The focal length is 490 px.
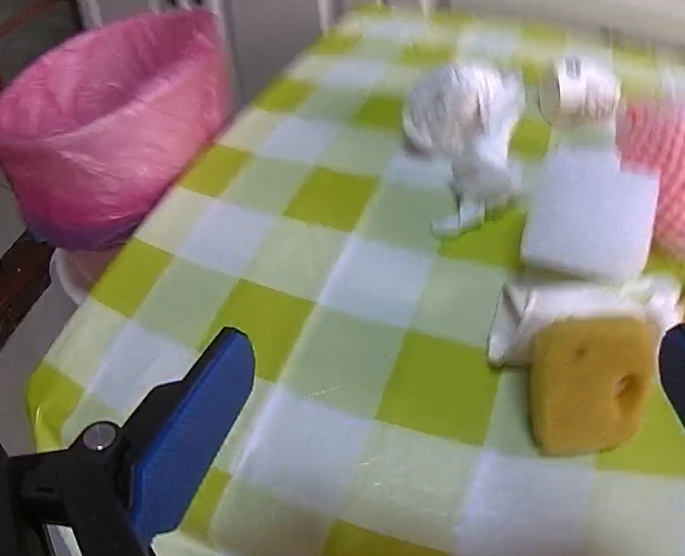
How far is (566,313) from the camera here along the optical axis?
207mm

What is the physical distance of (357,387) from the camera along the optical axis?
257 millimetres

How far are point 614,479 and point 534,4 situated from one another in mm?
550

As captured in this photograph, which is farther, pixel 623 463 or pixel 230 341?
pixel 623 463

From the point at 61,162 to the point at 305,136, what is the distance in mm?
203

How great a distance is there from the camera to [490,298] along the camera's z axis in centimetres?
27.9

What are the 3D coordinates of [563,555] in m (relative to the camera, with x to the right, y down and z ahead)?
(0.090, 0.134, 0.185)

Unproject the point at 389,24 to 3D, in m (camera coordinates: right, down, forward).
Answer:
(0.047, -0.303, 0.535)

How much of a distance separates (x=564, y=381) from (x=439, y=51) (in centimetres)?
40.6

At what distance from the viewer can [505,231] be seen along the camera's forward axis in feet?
1.016

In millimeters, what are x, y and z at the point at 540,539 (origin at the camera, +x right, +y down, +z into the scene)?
(82, 126, 192)

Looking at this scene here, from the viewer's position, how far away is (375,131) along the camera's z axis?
15.46 inches

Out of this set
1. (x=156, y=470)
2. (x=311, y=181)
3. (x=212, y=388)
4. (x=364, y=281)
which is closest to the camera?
(x=156, y=470)

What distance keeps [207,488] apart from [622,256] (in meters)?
0.246

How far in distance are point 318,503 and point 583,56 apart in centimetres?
50.7

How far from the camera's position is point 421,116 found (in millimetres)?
337

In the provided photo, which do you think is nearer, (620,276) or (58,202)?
(620,276)

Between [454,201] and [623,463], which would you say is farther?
[454,201]

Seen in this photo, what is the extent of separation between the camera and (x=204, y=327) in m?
0.290

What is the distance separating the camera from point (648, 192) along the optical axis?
226mm

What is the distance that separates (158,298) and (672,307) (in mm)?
302

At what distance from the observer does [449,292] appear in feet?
0.938

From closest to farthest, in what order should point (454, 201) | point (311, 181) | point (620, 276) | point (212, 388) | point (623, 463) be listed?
point (212, 388)
point (623, 463)
point (620, 276)
point (454, 201)
point (311, 181)
